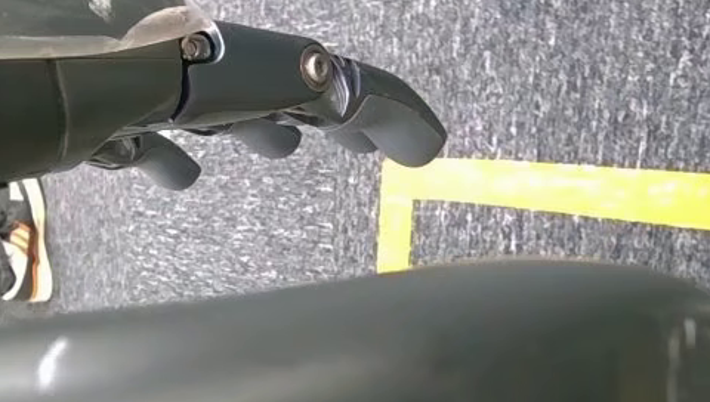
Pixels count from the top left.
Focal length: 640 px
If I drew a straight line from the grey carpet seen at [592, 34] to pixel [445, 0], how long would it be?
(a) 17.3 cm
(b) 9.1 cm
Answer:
(a) 17.3 cm
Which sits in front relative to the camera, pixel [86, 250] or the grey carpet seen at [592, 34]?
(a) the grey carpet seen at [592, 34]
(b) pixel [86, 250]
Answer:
(a) the grey carpet seen at [592, 34]
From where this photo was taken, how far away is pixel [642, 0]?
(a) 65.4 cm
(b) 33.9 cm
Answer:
(a) 65.4 cm
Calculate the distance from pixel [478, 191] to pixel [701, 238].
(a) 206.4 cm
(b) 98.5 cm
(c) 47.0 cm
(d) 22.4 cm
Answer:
(d) 22.4 cm
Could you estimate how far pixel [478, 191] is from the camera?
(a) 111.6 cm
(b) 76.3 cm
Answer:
(b) 76.3 cm
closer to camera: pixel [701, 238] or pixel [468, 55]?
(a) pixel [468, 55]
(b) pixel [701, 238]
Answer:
(b) pixel [701, 238]
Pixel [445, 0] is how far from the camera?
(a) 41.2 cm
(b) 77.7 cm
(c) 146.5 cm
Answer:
(b) 77.7 cm
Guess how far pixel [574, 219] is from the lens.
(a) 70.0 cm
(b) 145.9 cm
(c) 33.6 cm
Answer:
(a) 70.0 cm
